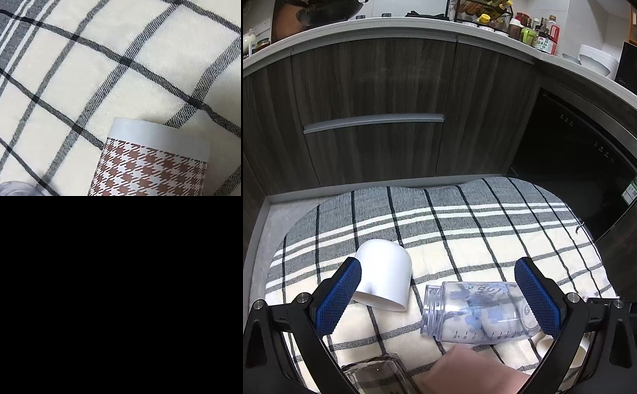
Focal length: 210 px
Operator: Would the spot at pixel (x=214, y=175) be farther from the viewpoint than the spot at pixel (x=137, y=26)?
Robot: No
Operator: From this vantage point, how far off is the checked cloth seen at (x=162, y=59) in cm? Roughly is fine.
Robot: Approximately 14 centimetres
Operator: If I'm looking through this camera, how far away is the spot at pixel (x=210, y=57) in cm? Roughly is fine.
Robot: Approximately 12 centimetres
